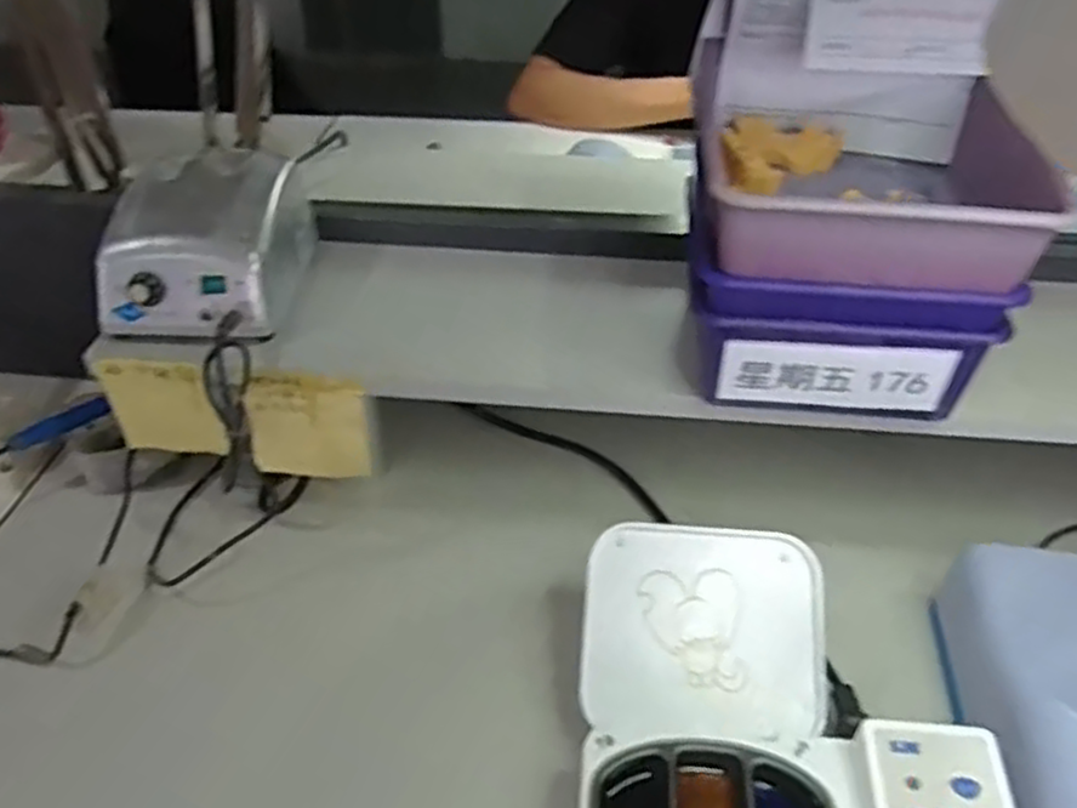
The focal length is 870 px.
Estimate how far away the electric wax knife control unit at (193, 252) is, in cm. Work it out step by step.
Endpoints: (101, 242), (317, 242)
Physical span ≈ 13.4 cm
Span in the image = 317 - 101 = 216 px
Depth = focal length × physical span / span in the image = 870 × 13.4 / 216 = 54.0 cm
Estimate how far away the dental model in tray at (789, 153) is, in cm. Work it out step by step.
Endpoints: (721, 136), (841, 153)
Physical span ≈ 7.1 cm
Span in the image = √((841 - 721)² + (153 - 136)²) = 121 px
Depth = focal length × physical span / span in the image = 870 × 7.1 / 121 = 51.0 cm
